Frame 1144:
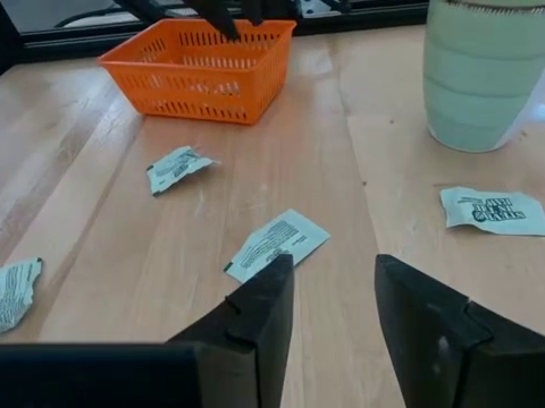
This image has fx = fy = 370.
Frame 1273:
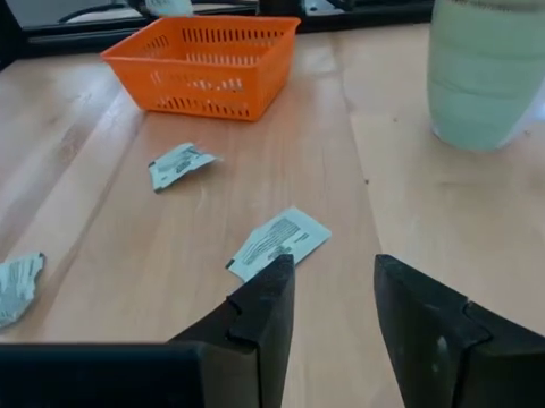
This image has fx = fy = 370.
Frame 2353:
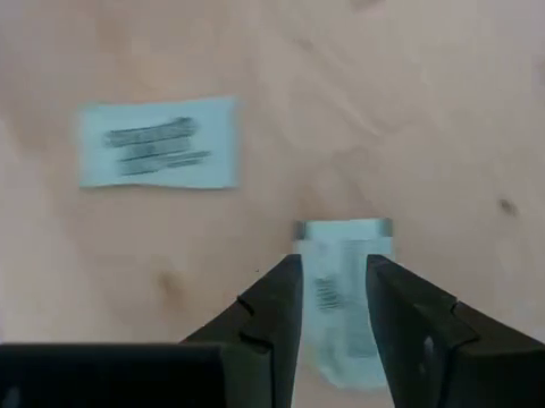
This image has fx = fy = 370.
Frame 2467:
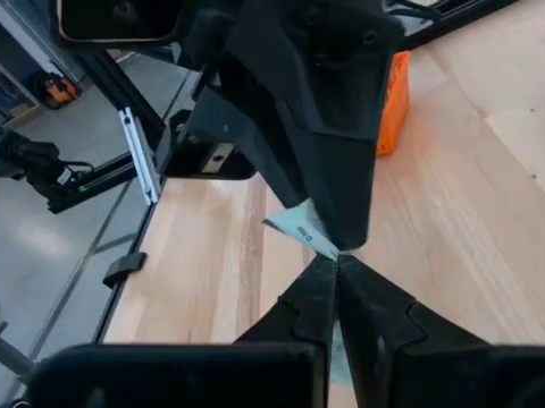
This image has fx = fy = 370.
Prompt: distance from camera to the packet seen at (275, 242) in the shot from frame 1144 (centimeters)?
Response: Roughly 22.0 cm from the viewpoint.

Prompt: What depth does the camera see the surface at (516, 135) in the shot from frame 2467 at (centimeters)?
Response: The surface at (516, 135) in the shot from frame 2467 sits about 29.9 cm away.

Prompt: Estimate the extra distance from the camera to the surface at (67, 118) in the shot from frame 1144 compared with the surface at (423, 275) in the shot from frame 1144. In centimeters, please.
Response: Around 29.3 cm, I think.

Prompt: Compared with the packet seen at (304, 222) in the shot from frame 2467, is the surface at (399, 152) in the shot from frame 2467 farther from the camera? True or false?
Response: True.

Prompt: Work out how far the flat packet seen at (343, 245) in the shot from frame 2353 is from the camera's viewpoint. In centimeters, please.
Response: About 13.5 cm from the camera.

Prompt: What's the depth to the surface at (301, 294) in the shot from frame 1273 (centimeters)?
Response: Roughly 19.4 cm from the viewpoint.

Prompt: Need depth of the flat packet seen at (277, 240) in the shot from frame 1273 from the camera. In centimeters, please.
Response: Looks like 22.0 cm.

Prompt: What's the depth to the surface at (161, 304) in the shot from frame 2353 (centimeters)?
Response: 14.7 cm.

